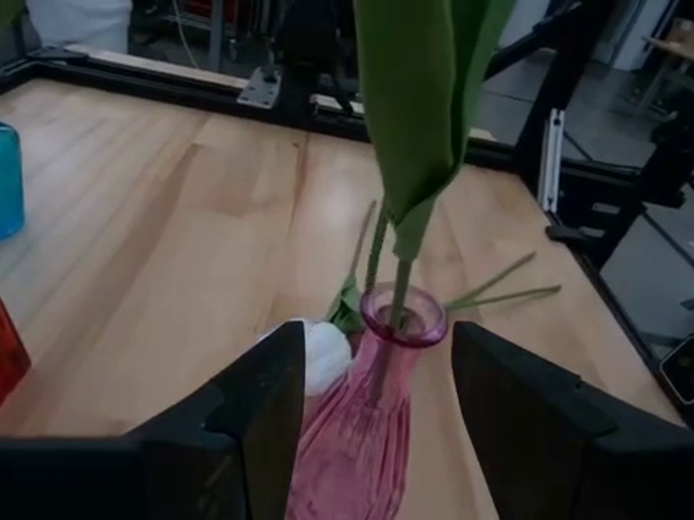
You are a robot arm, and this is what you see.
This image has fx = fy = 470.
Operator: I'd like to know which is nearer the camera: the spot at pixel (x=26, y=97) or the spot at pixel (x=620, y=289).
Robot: the spot at pixel (x=26, y=97)
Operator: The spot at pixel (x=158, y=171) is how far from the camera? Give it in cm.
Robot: about 51.6 centimeters
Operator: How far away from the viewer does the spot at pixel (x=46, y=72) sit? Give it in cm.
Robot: about 65.4 centimeters
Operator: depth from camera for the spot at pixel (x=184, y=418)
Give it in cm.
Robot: about 6.1 centimeters
